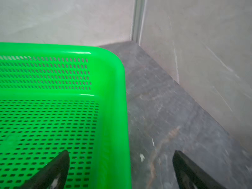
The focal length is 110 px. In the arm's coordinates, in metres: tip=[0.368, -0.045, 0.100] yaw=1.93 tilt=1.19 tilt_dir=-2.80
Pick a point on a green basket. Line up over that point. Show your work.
Green basket: at (113, 98)
Spot straight below the gripper: (124, 155)
Gap right in the picture ≈ -0.014 m
Gap up in the picture ≈ 0.057 m
Picture right, in the arm's axes = (cos(yaw), sin(yaw)) = (cos(1.93), sin(1.93)) = (-0.352, 0.936)
Picture up, in the arm's axes = (-sin(yaw), cos(yaw)) = (-0.936, -0.352)
Move = gap right × picture right + gap up × picture up = -0.014 × (-0.352, 0.936) + 0.057 × (-0.936, -0.352) = (-0.048, -0.033) m
New position = tip + move = (0.368, -0.045) + (-0.048, -0.033) = (0.320, -0.078) m
Length of the move = √((-0.048)² + (-0.033)²) = 0.058 m
Lined up already (within 0.02 m)? 0.058 ≥ 0.02, so no
